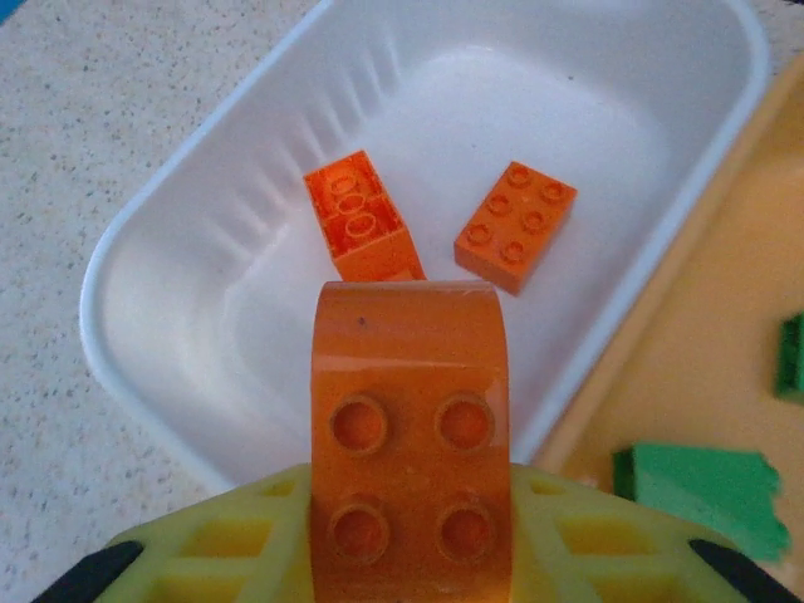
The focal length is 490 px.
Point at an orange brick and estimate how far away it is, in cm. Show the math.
Position in the image: (500, 244)
Opposite edges: (481, 204), (547, 246)
Size in the image = sqrt((547 - 481)**2 + (246 - 204)**2) = 78 px
Physical size ~ 3.3 cm
Distance from the camera = focal length * physical size / size in the image = 490 * 3.3 / 78 = 20.7 cm
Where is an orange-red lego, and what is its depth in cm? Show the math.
Position in the image: (411, 499)
Opposite edges: (313, 442), (508, 442)
Size in the image = 508 - 313 = 195 px
Physical size ~ 3.1 cm
Distance from the camera = focal length * physical size / size in the image = 490 * 3.1 / 195 = 7.8 cm
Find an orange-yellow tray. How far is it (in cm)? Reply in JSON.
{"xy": [685, 371], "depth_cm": 19.0}
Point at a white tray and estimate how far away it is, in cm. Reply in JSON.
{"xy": [621, 97], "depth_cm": 22.9}
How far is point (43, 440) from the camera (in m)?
0.224
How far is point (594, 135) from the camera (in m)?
0.232
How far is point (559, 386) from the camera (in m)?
0.135
